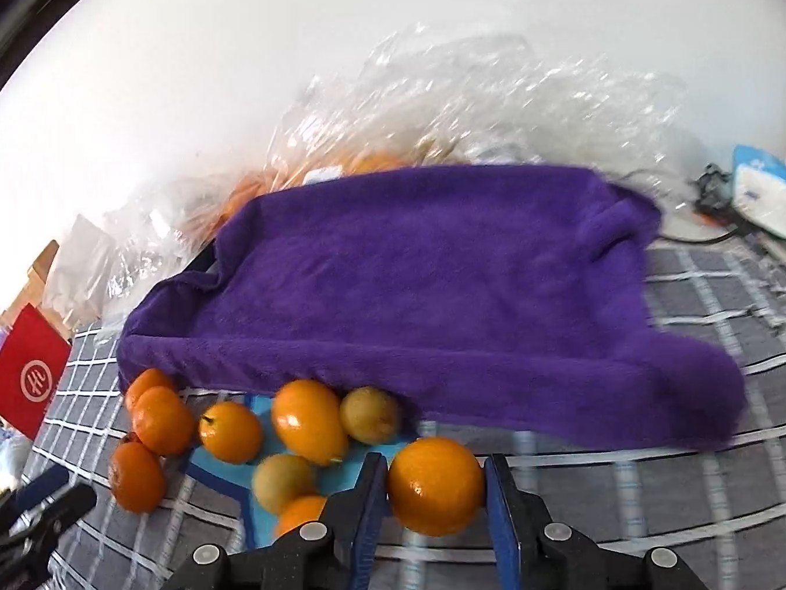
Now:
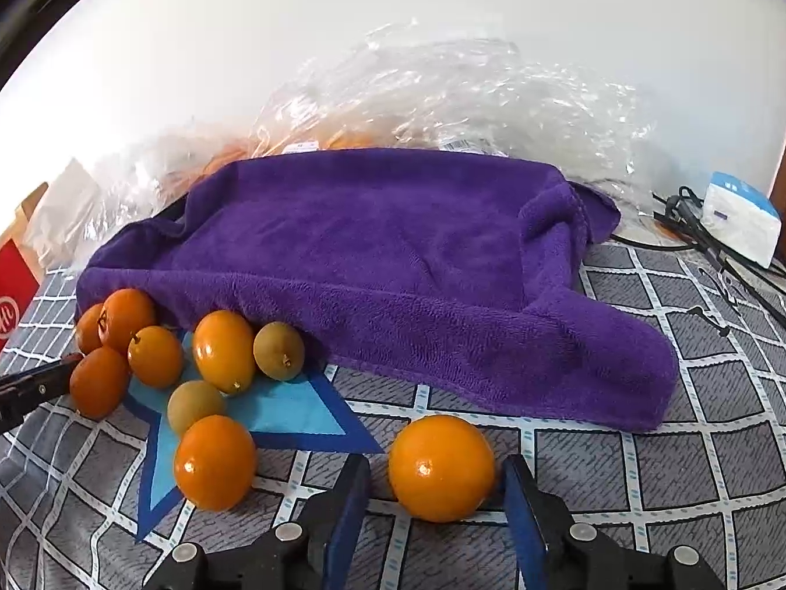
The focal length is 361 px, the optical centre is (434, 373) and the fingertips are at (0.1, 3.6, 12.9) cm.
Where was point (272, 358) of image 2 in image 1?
[369, 427]
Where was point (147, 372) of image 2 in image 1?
[225, 451]
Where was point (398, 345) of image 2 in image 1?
[497, 399]
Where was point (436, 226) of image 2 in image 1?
[491, 250]
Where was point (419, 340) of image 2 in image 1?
[519, 393]
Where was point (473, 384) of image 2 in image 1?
[573, 426]
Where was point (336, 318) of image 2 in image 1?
[433, 380]
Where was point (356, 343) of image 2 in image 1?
[453, 400]
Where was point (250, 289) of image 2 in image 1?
[331, 357]
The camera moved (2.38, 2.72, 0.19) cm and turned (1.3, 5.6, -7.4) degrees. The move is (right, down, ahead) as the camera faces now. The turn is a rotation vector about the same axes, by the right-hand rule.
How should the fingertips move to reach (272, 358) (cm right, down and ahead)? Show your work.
In image 1: (369, 427)
Lens distortion: small
Corrected for the turn = (369, 427) rotated by (-1.3, -5.6, 7.4) degrees = (324, 425)
Shift in y = 425 - 358 = 67 px
Pixels from centre = 425 - 373 = 52 px
Depth = (focal length * move down - pixels from centre * move ahead) / shift = (361 * 2.72 - 52 * 0.19) / 67 = (981.92 - 9.88) / 67 = 972.04 / 67 = 14.5 cm
Right of the camera ~ -7.0 cm
Down from the camera ~ -0.6 cm
Offset = (right, down, depth) - fingertips = (-7.0, -0.6, 14.5) - (0.1, 3.6, 12.9) = (-7.1, -4.2, 1.6) cm
Would the fingertips close on that exact spot? no
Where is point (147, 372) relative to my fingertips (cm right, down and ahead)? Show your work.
In image 1: (225, 451)
Lens distortion: too large to triangulate
Depth ~ 13.5 cm
Right of the camera ~ -14.0 cm
Down from the camera ~ 0.0 cm
Offset = (right, down, depth) - fingertips = (-14.0, 0.0, 13.5) - (0.1, 3.6, 12.9) = (-14.1, -3.6, 0.6) cm
Would the fingertips close on that exact spot? no
